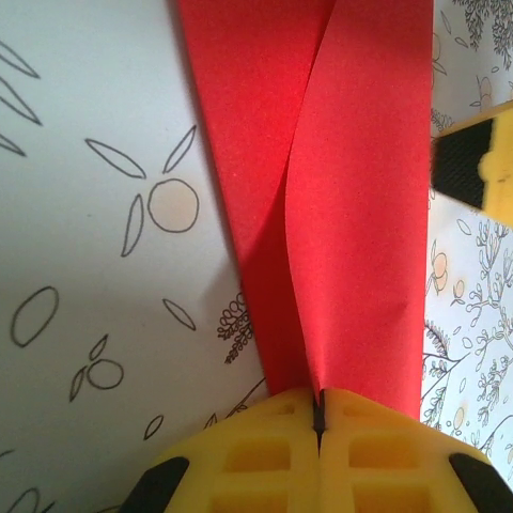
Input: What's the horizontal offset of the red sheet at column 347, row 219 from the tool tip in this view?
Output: Right by 0.7 centimetres
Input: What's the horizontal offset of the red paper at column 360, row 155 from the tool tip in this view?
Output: Right by 1.0 centimetres
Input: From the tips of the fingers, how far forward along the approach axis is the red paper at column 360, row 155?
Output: 2.7 centimetres
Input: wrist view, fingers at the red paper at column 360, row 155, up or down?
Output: Up
